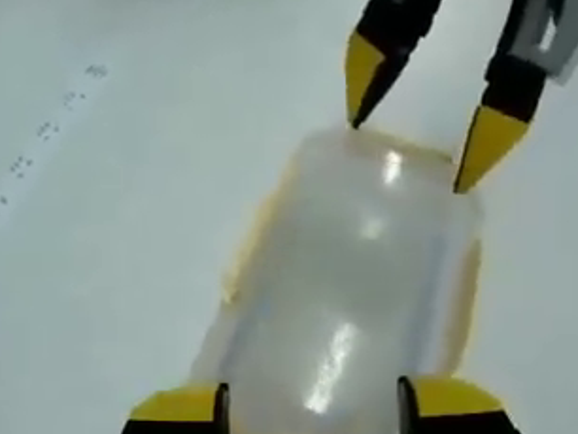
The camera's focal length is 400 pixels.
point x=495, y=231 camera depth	27 centimeters
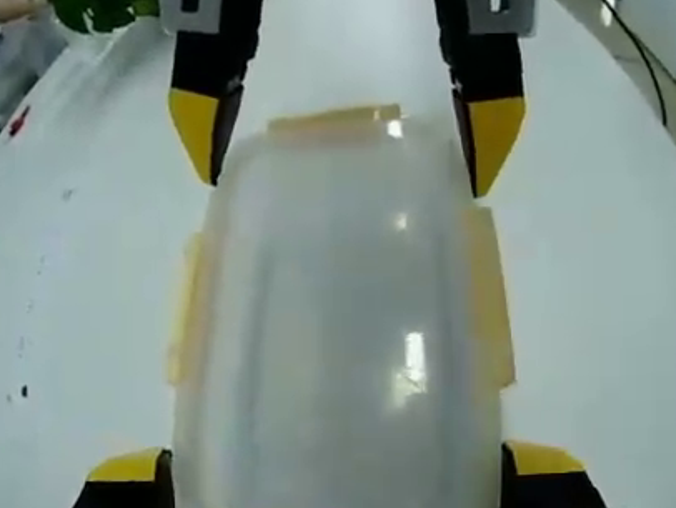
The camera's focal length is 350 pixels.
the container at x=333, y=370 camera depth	17 centimeters
